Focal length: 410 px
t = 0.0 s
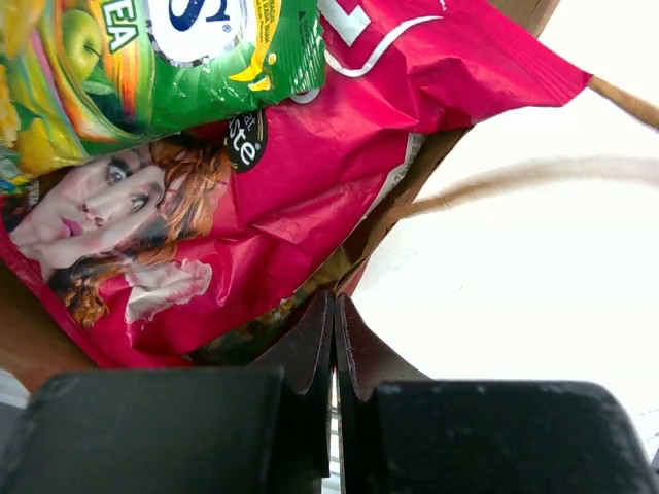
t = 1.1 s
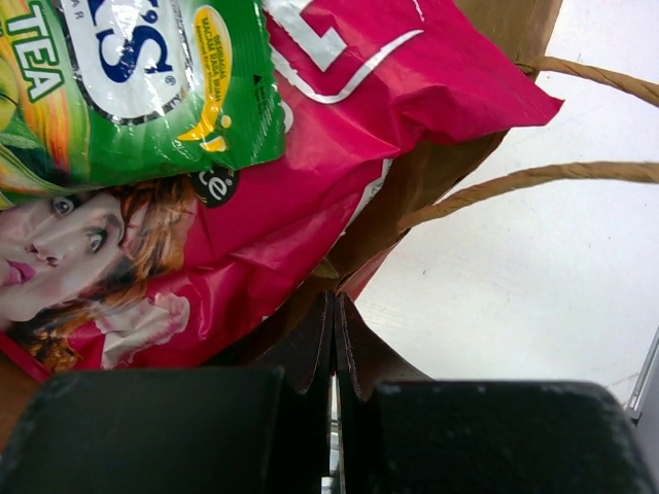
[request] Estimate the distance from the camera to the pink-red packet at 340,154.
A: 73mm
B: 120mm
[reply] B
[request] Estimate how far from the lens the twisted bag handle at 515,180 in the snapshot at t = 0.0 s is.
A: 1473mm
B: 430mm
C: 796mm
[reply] B
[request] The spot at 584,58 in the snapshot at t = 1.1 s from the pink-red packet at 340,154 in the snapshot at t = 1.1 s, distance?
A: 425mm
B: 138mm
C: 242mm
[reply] A
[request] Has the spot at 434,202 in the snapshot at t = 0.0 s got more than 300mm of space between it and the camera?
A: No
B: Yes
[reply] B
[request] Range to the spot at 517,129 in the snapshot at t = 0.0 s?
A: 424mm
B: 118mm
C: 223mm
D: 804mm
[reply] A
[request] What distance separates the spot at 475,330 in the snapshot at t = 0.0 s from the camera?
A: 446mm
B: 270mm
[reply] A
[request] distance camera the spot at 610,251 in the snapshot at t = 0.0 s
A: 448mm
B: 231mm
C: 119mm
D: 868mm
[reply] A
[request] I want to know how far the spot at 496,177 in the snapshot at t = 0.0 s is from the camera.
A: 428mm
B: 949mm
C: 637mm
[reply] A
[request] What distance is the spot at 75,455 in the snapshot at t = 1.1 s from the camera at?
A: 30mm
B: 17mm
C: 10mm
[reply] A
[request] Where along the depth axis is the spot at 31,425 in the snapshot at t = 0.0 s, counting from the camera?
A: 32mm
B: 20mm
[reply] A
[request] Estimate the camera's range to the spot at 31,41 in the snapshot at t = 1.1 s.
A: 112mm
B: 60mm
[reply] A
